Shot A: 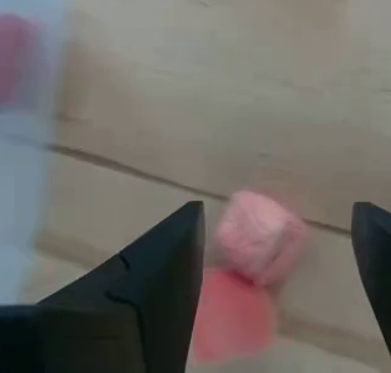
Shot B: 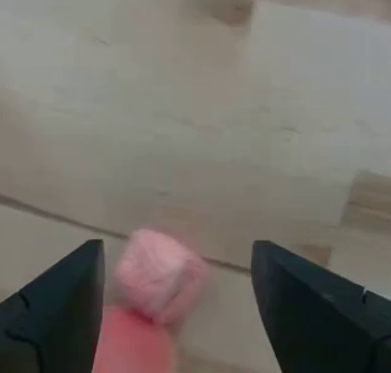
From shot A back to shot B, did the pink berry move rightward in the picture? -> no
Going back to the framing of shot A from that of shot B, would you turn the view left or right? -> left
